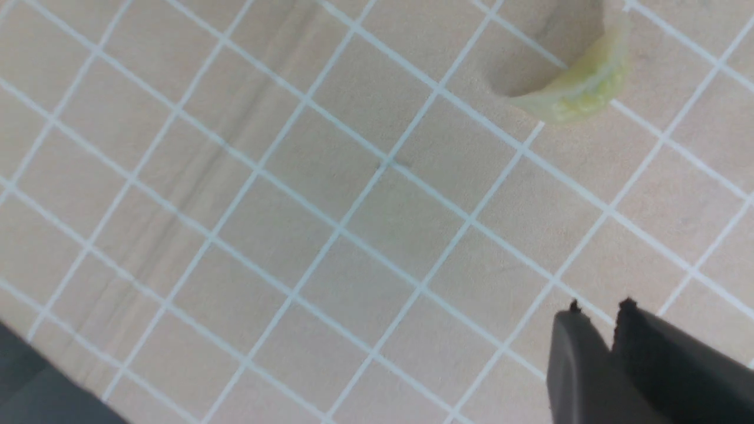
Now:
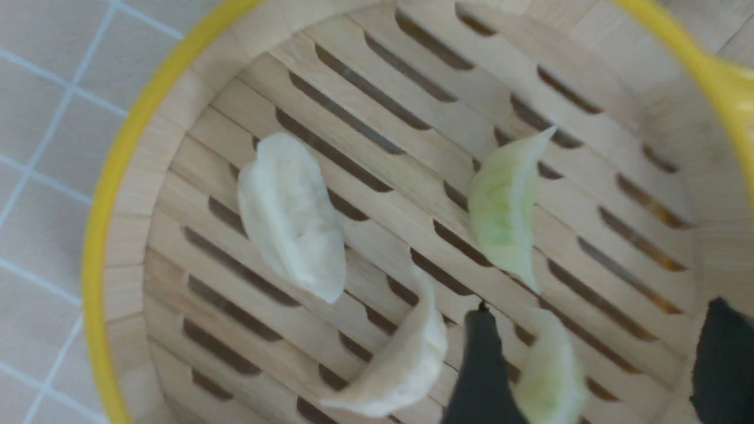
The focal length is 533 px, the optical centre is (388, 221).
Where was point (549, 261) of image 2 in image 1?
out of view
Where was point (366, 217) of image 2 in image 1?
out of view
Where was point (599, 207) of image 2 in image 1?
out of view
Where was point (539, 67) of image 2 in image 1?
out of view
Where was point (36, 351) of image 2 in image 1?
out of view
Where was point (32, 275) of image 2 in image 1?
out of view
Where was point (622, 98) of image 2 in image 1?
out of view
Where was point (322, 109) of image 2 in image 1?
out of view
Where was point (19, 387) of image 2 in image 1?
out of view
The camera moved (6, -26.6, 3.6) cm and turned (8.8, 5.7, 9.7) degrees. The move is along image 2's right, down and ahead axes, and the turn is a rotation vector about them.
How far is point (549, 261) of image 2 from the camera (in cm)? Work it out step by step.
Same point in image 1: out of view, so can't triangulate
Estimated depth ~ 20.5 cm
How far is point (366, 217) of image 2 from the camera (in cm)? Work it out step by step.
Same point in image 1: out of view, so can't triangulate
Estimated depth ~ 20.4 cm
